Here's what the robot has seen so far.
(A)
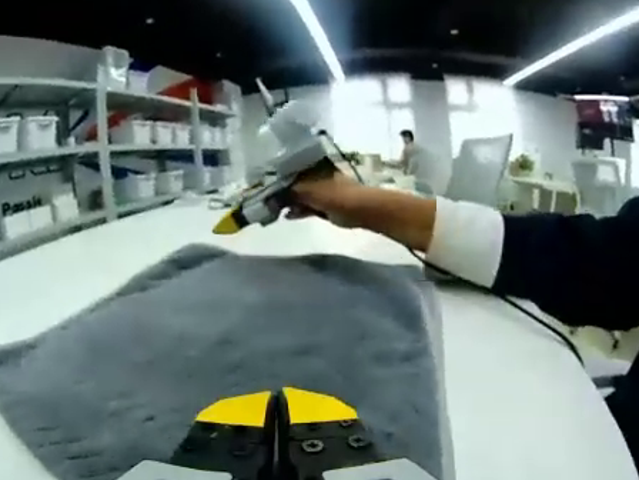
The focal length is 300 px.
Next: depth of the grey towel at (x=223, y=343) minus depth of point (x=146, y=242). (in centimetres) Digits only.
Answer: -39
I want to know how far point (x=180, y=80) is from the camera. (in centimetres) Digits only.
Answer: 386
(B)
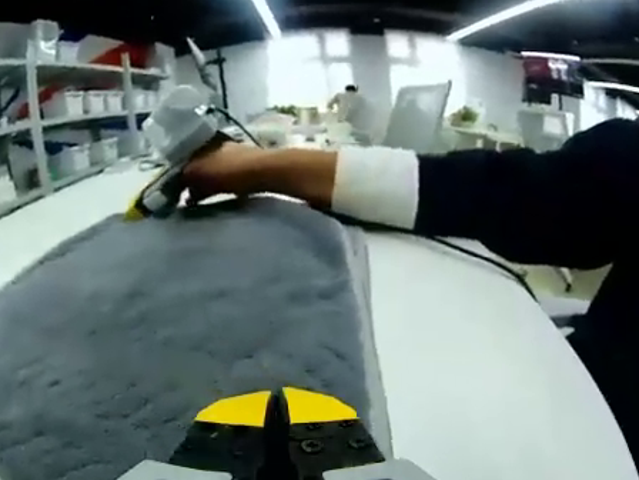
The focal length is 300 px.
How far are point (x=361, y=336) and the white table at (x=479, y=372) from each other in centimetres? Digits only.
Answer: 7
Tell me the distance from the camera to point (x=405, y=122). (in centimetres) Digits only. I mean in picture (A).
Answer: 571
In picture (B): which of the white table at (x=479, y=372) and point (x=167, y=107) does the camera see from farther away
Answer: point (x=167, y=107)
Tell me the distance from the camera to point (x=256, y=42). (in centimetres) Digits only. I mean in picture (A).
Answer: 370
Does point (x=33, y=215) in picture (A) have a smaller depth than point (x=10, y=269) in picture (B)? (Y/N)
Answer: N
